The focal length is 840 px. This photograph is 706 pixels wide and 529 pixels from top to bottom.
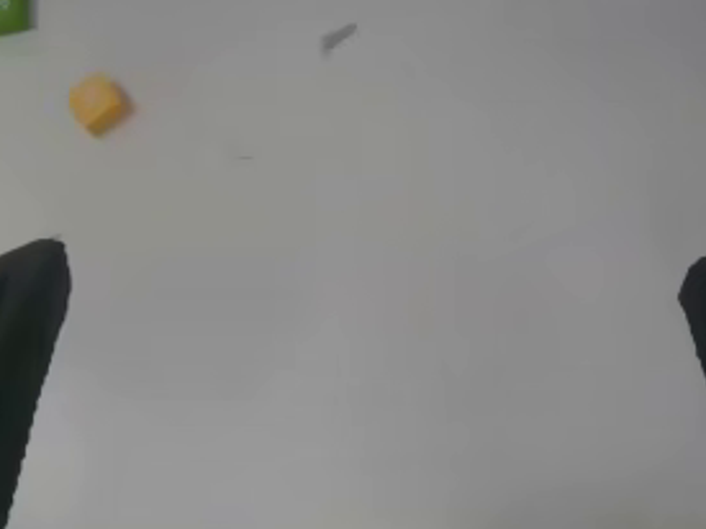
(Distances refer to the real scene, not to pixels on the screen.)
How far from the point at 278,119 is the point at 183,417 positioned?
20.3 cm

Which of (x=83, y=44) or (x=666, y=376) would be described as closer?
(x=666, y=376)

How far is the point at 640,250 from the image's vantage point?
1.657 feet

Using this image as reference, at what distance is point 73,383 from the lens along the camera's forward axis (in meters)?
0.496

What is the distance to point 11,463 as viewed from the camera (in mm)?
95

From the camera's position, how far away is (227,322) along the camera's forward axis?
50.4cm

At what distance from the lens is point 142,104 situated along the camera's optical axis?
56.2 centimetres

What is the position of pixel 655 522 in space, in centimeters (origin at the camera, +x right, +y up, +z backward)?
(16.3, -14.0, -45.0)

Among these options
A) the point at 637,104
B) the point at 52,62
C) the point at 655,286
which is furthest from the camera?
the point at 52,62

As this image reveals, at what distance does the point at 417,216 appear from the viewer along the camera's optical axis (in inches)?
20.51

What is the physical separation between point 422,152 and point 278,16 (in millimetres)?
144

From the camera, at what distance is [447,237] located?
0.515m

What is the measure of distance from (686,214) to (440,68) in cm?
17.9

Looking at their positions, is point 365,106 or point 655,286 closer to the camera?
point 655,286

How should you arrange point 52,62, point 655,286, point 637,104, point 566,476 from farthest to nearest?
point 52,62 → point 637,104 → point 655,286 → point 566,476

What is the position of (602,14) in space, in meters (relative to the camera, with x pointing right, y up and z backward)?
(0.162, 0.163, -0.564)

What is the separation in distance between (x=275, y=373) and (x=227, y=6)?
0.264 metres

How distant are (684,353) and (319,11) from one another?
1.055ft

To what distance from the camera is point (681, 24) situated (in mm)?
559

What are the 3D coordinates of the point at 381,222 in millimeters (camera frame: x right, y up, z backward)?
(17, 26, -522)

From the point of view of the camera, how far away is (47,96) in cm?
56.9

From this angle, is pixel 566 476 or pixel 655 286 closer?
pixel 566 476

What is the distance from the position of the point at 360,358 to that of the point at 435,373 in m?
0.044
